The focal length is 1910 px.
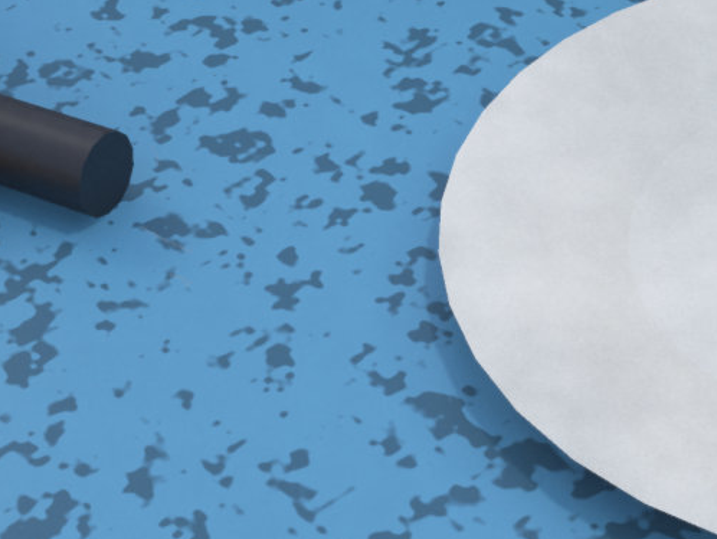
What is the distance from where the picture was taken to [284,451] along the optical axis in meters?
0.495

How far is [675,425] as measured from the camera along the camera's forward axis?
0.476 metres

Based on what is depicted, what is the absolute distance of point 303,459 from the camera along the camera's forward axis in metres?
0.493

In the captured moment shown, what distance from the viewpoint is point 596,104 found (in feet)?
1.876

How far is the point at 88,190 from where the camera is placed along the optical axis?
22.00 inches

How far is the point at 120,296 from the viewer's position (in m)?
0.545

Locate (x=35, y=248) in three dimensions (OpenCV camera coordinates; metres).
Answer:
(-0.096, -0.006, 0.563)

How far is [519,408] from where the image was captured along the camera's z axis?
480 millimetres

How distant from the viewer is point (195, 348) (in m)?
0.526

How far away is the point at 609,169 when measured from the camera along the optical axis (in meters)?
0.555
